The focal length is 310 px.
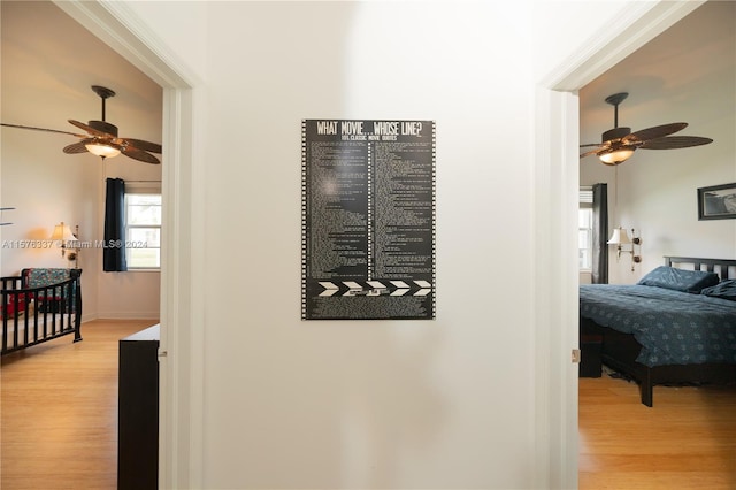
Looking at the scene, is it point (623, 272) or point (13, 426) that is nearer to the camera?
point (13, 426)

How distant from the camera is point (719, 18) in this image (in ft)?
7.52

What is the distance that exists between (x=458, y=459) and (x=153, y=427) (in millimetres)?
1434

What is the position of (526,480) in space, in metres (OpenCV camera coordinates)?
(0.72, 1.07, 1.41)

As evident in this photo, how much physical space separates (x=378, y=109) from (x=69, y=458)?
2734 mm

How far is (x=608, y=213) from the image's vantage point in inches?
213

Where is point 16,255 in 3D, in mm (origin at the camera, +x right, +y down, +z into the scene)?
(-4733, 147, 4152)

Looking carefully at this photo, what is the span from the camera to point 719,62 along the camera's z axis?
9.46 ft

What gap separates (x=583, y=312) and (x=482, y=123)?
2747 millimetres

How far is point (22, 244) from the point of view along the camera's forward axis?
13.8 ft

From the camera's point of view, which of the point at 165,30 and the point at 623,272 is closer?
the point at 165,30

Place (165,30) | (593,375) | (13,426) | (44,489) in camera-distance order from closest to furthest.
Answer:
(165,30)
(44,489)
(13,426)
(593,375)

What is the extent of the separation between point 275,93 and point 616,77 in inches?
142

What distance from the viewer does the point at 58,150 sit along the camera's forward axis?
4633mm

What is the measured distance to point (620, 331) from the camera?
2.77 m

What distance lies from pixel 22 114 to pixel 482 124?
536 centimetres

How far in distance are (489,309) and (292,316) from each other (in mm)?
909

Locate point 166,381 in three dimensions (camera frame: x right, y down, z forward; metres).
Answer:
(-0.87, 0.59, 1.32)

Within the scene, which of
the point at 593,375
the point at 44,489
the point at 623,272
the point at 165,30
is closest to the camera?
the point at 165,30

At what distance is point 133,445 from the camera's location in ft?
4.84

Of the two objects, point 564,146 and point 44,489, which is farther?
point 44,489

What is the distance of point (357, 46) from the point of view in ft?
4.63

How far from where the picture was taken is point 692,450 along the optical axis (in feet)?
6.63
